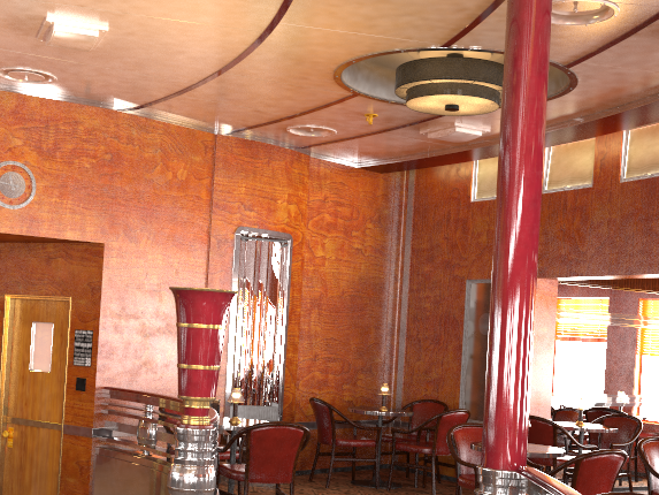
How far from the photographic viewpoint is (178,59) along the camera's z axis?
6.96m

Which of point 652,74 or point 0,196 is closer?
point 652,74

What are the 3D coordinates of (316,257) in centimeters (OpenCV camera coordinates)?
(-13, 10, 1023)

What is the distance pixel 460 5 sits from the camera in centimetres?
556

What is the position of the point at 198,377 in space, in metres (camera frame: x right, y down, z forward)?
(-0.72, 0.71, 5.56)

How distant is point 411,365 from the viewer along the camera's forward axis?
10892 millimetres

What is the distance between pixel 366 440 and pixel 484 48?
14.3ft

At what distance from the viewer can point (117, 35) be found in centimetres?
646

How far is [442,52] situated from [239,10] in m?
1.80

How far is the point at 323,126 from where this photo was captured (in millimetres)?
8908

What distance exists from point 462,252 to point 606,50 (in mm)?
4417

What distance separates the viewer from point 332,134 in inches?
362

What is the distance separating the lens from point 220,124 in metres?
9.10

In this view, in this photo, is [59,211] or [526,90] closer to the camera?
[526,90]

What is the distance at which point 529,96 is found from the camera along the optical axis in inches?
185

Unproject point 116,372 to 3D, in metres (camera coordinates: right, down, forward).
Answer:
(-1.78, 1.04, 8.43)

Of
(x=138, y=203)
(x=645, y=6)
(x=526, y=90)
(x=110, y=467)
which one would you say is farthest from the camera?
(x=138, y=203)

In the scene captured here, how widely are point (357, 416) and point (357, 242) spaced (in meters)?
1.82

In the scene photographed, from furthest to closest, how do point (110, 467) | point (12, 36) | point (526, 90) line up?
point (110, 467), point (12, 36), point (526, 90)

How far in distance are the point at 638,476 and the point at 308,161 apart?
15.2ft

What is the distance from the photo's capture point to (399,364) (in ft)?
36.1

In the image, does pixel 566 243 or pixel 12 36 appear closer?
pixel 12 36

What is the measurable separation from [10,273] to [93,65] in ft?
8.25
